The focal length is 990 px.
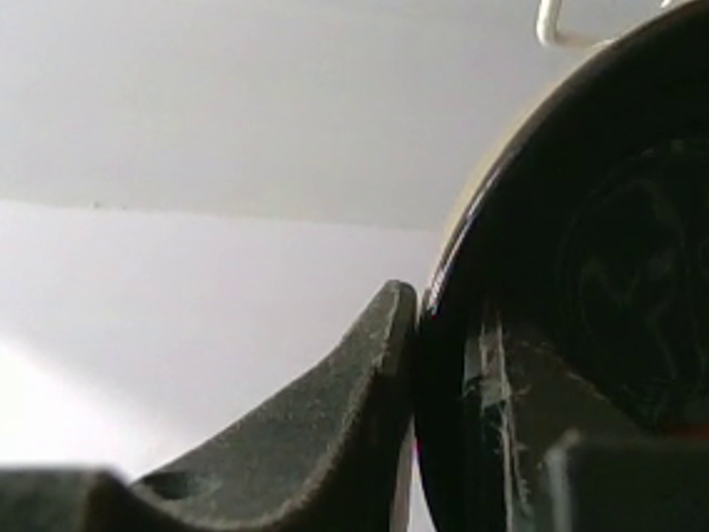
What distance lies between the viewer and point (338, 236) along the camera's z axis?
1.093 m

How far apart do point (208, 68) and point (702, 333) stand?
694 mm

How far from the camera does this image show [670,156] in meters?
0.171

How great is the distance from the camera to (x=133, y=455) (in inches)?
40.84

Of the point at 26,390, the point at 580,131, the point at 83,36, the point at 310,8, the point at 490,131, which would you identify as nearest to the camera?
the point at 580,131

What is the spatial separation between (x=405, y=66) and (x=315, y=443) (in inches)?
28.25

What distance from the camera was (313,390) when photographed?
10.0 centimetres

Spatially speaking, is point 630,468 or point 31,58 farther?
point 31,58

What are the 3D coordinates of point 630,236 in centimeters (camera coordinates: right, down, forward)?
(5.0, -0.5, 17.5)

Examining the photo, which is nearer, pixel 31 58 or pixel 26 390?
pixel 31 58

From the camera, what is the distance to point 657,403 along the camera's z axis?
0.180 m

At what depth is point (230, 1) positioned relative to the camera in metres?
0.730

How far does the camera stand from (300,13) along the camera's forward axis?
73.4 centimetres

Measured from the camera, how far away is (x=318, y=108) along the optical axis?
86.5 centimetres

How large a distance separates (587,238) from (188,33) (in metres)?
0.654

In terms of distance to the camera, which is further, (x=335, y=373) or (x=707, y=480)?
(x=335, y=373)

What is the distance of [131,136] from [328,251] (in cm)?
24.8

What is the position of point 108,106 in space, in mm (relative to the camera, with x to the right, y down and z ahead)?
(-216, -144, 908)

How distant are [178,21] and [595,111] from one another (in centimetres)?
66.5

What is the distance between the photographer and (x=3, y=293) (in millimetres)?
1095

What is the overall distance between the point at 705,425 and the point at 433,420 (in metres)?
0.072

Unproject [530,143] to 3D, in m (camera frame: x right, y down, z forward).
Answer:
(0.024, -0.016, 0.130)

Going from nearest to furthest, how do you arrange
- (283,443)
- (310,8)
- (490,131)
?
1. (283,443)
2. (310,8)
3. (490,131)
